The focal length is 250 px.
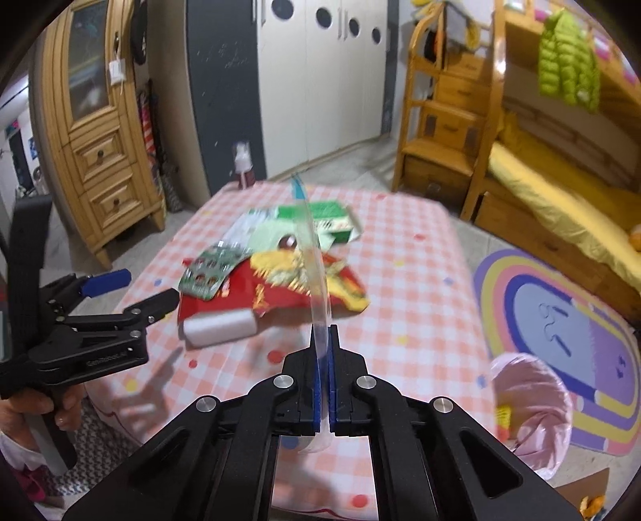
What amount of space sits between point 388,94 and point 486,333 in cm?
237.5

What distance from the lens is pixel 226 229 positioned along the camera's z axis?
0.357 metres

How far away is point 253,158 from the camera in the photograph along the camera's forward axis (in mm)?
1183

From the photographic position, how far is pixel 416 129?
4.347ft

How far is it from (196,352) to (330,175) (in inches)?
59.57

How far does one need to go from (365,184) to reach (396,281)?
1.313 meters

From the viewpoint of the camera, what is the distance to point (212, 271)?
0.760 ft

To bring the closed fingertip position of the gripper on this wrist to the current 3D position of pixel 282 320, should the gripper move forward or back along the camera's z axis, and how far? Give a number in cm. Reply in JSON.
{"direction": "forward", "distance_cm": 11.1}

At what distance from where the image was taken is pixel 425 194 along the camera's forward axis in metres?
1.349

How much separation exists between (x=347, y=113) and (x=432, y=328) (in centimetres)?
192.1

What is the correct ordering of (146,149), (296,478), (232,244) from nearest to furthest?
(296,478), (232,244), (146,149)

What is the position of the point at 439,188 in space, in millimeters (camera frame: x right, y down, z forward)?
(677, -490, 1273)

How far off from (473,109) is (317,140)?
1184 mm

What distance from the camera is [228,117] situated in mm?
926

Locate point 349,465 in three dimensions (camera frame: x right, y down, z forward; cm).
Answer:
(1.9, 14.3, 14.2)

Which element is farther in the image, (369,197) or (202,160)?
(202,160)

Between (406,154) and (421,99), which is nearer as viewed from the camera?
(406,154)

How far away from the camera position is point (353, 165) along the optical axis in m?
1.695

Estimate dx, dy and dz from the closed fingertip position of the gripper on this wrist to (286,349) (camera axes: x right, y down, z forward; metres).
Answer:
(-0.035, 0.034, 0.088)

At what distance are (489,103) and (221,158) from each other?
1297 millimetres

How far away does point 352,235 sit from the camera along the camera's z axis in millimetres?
338

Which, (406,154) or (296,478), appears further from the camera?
(406,154)

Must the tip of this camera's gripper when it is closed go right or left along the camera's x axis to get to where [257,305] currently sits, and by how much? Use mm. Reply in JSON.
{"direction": "left", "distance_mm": 60}

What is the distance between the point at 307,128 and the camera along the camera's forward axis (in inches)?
54.96

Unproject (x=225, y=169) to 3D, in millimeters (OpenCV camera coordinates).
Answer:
(-486, -508, 1079)

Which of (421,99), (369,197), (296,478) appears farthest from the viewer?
(421,99)

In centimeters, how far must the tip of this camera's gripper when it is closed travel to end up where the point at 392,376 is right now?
10.4
